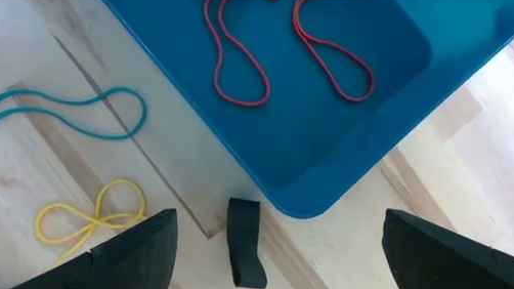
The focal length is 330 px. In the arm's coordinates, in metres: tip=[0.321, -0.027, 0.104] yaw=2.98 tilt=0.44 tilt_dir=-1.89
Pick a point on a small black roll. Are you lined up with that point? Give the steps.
Small black roll: pixel (245, 243)
Where the gripper would land: (261, 212)
Error right in the picture ~ -0.010 m
Error up in the picture ~ -0.020 m
Picture right, in the arm's axes = (cos(yaw), sin(yaw)) = (cos(2.98), sin(2.98)) = (-0.987, 0.161)
Picture up, in the arm's axes = (-sin(yaw), cos(yaw)) = (-0.161, -0.987)
Move = error right * picture right + error up * picture up = -0.010 * (-0.987, 0.161) + (-0.020) * (-0.161, -0.987) = (0.013, 0.018) m
Goal = tip + move = (0.321, -0.027) + (0.013, 0.018) = (0.334, -0.009) m
Distance to move = sqrt(0.013**2 + 0.018**2) = 0.022 m
Lined up (within 0.02 m)? 0.022 >= 0.02, so no
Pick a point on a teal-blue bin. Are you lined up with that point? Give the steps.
Teal-blue bin: pixel (360, 99)
Where the gripper would land: (261, 212)
Error right in the picture ~ 0.071 m
Error up in the picture ~ 0.078 m
Picture right, in the arm's axes = (cos(yaw), sin(yaw)) = (cos(2.98), sin(2.98)) = (-0.987, 0.161)
Picture up, in the arm's axes = (-sin(yaw), cos(yaw)) = (-0.161, -0.987)
Move = error right * picture right + error up * picture up = 0.071 * (-0.987, 0.161) + 0.078 * (-0.161, -0.987) = (-0.083, -0.066) m
Goal = tip + move = (0.321, -0.027) + (-0.083, -0.066) = (0.238, -0.093) m
Distance to move = sqrt((-0.083)**2 + (-0.066)**2) = 0.106 m
Lined up (within 0.02 m)? 0.106 >= 0.02, so no
